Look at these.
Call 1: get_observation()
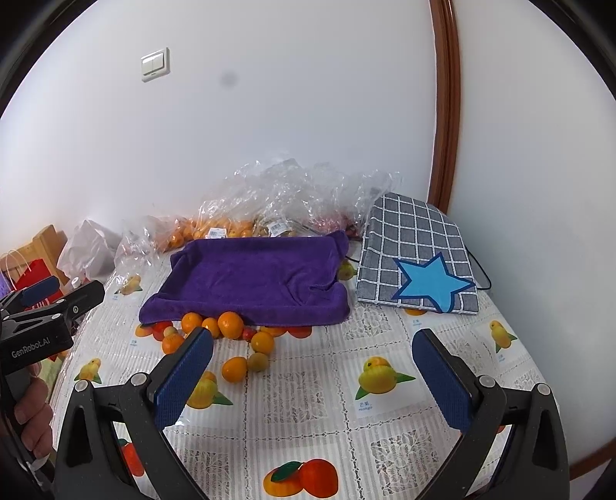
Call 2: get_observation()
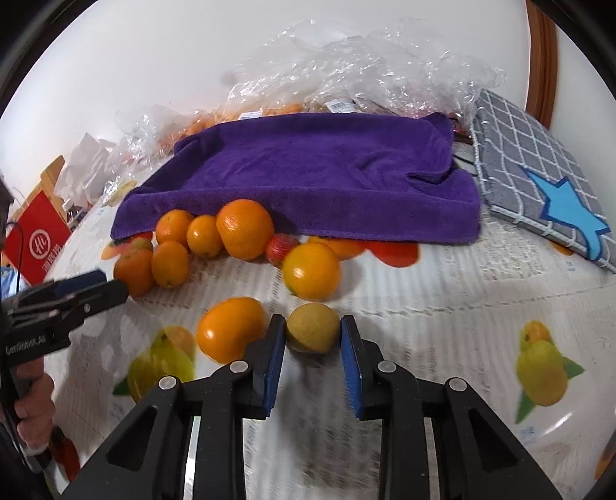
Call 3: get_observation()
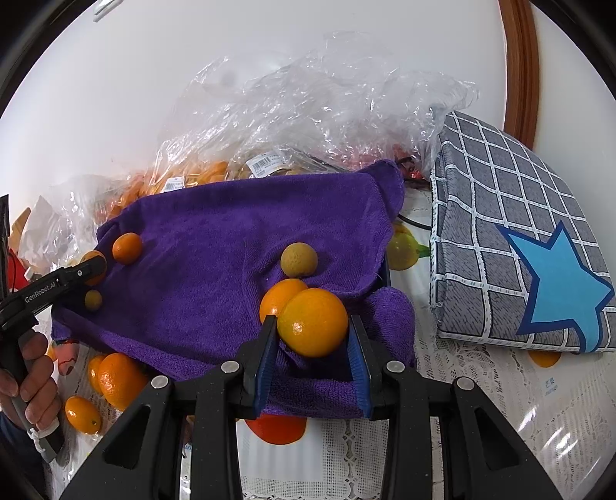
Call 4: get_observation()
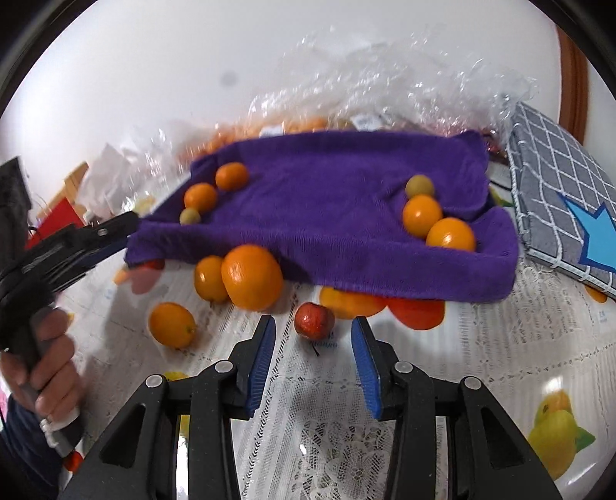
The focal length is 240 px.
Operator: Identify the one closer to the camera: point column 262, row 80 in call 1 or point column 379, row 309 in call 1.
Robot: point column 379, row 309 in call 1
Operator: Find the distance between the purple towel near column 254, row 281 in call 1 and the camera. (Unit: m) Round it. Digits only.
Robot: 0.45
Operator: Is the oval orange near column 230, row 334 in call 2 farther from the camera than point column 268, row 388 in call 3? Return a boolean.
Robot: True
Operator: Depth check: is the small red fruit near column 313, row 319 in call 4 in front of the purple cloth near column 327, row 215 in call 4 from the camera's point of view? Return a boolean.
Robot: True
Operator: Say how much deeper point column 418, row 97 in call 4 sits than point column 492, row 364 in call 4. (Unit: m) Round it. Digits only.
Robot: 0.17
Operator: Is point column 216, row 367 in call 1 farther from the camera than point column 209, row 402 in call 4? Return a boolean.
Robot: True
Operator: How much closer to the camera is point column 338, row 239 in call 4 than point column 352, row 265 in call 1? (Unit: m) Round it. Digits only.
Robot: 0.36
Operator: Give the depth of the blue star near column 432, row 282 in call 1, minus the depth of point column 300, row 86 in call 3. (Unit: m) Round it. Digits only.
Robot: 0.14
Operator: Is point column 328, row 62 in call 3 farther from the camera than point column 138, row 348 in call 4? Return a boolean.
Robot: True
